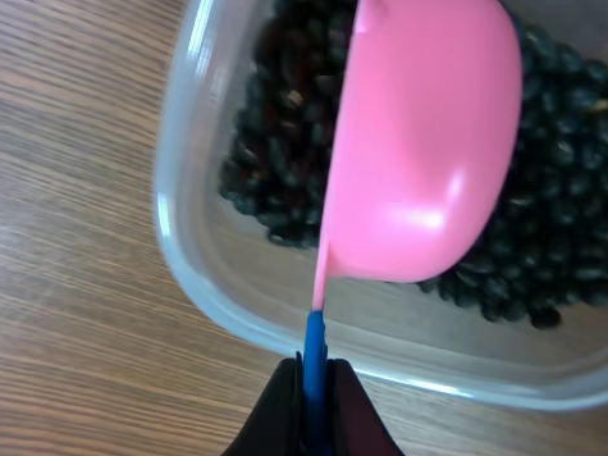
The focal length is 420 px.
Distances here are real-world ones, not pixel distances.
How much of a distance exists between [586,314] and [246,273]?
0.174m

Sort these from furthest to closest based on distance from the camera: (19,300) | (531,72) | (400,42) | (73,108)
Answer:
(19,300) > (73,108) > (531,72) > (400,42)

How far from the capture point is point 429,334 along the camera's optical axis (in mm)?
206

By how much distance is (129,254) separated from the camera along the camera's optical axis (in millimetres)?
179

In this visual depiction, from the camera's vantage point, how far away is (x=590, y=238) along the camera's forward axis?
0.447 ft

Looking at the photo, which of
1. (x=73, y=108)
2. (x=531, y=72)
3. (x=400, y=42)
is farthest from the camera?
(x=73, y=108)

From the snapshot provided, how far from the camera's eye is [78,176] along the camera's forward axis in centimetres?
16.4

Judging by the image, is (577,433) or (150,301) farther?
(577,433)

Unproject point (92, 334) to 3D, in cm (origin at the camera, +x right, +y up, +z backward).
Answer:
(-9.8, -5.0, -19.5)

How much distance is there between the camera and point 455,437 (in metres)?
0.239

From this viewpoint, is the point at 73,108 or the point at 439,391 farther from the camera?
the point at 439,391

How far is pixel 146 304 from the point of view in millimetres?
189

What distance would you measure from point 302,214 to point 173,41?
77mm

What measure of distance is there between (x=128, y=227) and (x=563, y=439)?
27.4 cm

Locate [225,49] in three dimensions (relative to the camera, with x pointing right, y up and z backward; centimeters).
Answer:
(-2.8, 6.3, -14.8)

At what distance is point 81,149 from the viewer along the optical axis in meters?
0.160

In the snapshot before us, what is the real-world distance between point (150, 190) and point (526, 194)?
14.0 cm

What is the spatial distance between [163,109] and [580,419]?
281 millimetres

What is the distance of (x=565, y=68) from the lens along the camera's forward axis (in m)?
0.128

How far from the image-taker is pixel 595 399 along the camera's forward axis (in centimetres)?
23.3

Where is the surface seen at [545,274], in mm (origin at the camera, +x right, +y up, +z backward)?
(83, -16, -139)

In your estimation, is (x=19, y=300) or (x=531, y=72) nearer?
(x=531, y=72)

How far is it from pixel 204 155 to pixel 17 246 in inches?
3.49
